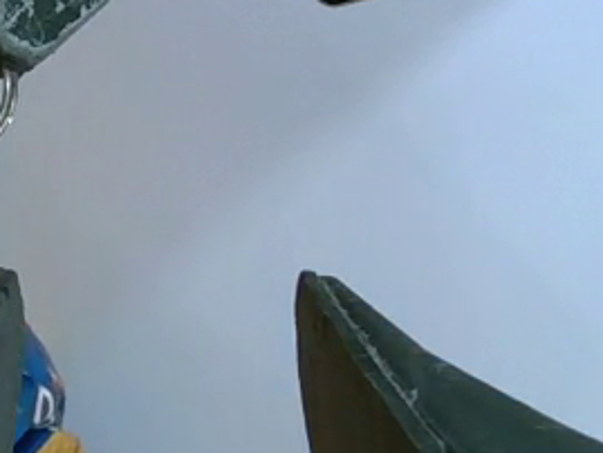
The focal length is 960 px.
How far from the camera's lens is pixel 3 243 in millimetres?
847

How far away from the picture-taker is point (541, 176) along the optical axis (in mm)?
843

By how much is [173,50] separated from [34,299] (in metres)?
0.261

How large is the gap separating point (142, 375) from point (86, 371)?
0.049 meters

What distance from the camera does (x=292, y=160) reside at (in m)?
0.855

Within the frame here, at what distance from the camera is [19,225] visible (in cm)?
85.0

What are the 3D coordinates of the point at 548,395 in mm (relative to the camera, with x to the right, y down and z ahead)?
(191, 132, 802)

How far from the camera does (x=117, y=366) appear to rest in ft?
2.684

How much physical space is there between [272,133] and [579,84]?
0.266 meters

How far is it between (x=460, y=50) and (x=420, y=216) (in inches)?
6.15

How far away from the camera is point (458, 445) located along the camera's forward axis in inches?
3.18

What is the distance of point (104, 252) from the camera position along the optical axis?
2.760ft

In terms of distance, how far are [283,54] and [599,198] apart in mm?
295

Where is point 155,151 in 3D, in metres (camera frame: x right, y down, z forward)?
(-0.133, -0.068, 0.861)

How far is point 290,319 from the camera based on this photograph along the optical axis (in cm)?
82.3

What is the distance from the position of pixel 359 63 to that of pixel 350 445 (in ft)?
2.576

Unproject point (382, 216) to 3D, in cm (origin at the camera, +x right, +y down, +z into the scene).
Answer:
(6.6, -1.0, 84.1)

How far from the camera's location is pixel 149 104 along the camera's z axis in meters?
0.872
